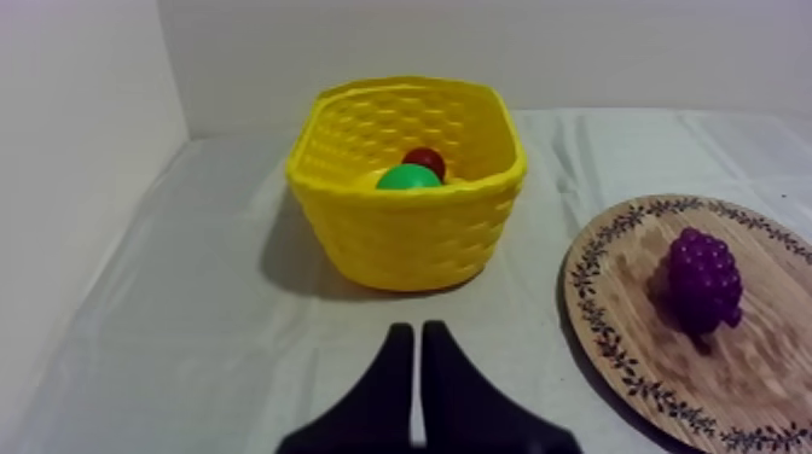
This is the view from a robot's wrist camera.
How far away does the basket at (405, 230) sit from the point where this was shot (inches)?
13.9in
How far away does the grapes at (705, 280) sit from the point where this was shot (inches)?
11.8in
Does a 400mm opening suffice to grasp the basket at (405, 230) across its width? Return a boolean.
true
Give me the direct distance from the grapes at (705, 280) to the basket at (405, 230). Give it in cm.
23.6cm
